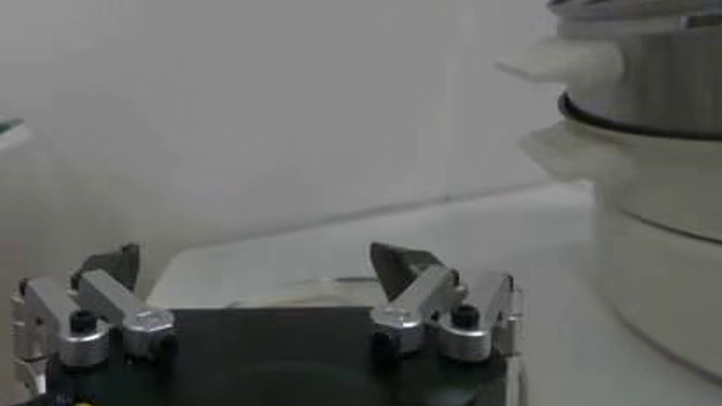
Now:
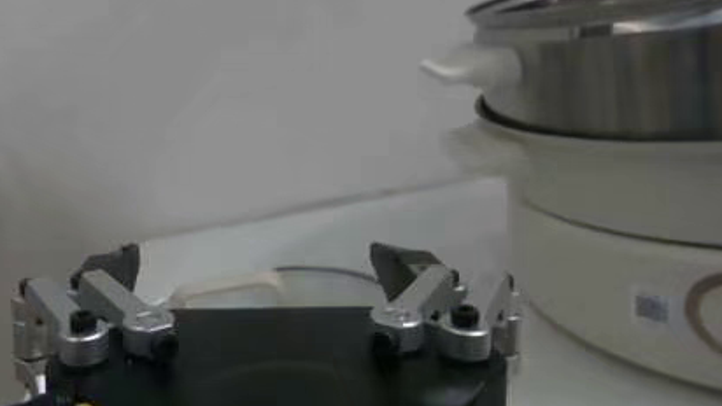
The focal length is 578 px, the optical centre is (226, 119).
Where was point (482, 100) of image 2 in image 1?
[566, 99]
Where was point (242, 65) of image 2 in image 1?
[292, 67]
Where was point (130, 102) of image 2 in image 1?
[176, 106]
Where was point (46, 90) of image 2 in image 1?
[91, 94]
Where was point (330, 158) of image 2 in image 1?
[384, 163]
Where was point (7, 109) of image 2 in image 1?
[53, 114]
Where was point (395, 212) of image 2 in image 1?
[456, 220]
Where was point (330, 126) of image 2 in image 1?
[384, 130]
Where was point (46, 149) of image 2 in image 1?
[91, 154]
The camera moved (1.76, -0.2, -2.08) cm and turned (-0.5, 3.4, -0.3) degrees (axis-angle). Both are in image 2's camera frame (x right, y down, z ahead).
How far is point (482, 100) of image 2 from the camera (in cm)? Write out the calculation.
Same point in image 1: (566, 99)
Lens distortion: small
With the camera's turn undone = (566, 99) rotated by (0.5, -3.4, 0.3) degrees = (522, 96)
Shift in x = 522 - 482 = 40 px
Pixels from centre = 522 - 226 = 296 px
Depth = (focal length * move right - pixels from centre * move ahead) / shift = (578 * 1.76 - 296 * (-2.08)) / 40 = (1017.28 - (-615.68)) / 40 = 1632.96 / 40 = 40.8 cm
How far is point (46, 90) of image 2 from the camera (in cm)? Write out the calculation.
Same point in image 1: (91, 94)
Lens distortion: small
With the camera's turn undone = (91, 94) rotated by (0.5, -3.4, 0.3) degrees = (54, 88)
Shift in x = 54 - 46 = 8 px, too small to triangulate
Depth: about 74.8 cm
